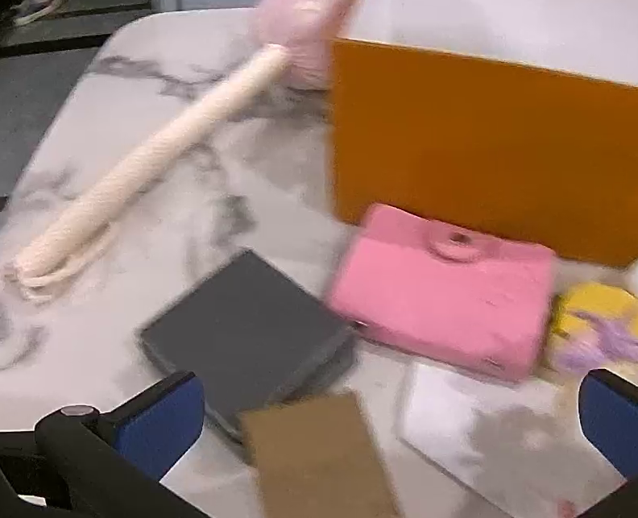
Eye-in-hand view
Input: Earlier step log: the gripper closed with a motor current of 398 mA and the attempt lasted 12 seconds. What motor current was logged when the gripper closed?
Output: The logged motor current was 398 mA.
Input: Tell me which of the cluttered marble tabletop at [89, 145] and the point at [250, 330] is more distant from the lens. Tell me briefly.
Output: It's the cluttered marble tabletop.
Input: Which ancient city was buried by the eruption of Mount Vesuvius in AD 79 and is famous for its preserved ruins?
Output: Pompeii
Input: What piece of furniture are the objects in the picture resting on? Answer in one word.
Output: Table
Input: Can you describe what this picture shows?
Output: A gripper with blue pads reaches over a marbled white surface holding a pink wallet-like item, a dark grey square item, an upright orange-brown panel, a brown piece like cardboard and a long cream stick-like item.
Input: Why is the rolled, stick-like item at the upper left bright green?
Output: It isn't green; the stick-like item at the upper left is cream-coloured.
